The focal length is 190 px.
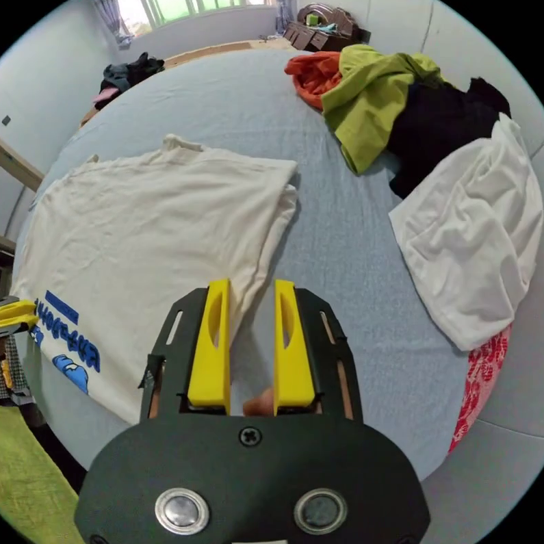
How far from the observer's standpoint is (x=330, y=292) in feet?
0.585

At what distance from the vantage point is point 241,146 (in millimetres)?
239

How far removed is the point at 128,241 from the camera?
0.193 meters

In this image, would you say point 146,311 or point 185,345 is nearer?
point 185,345

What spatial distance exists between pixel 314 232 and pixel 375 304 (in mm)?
95

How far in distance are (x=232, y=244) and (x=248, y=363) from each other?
0.370ft

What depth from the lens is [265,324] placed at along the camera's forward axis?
170mm

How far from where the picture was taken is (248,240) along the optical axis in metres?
0.181

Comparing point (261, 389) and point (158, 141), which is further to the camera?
point (158, 141)

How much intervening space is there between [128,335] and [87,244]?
165 millimetres

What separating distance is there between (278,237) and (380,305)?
0.123 metres

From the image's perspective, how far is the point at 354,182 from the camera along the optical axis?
21.7cm

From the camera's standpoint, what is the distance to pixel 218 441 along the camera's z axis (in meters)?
0.038

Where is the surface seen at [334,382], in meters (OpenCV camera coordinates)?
(0.024, 0.041, 0.062)

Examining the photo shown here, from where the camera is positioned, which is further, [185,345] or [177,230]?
[177,230]

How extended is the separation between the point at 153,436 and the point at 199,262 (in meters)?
0.160

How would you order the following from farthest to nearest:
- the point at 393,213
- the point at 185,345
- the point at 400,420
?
the point at 393,213 → the point at 400,420 → the point at 185,345

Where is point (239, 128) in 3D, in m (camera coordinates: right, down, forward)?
(-0.045, -0.228, 0.254)

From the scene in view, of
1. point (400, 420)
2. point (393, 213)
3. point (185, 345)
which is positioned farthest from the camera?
point (393, 213)

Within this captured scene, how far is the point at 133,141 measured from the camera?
0.267 metres

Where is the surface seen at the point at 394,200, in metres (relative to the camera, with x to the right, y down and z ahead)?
(0.156, -0.093, 0.210)

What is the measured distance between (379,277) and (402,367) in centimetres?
9.6

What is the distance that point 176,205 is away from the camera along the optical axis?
0.200 m
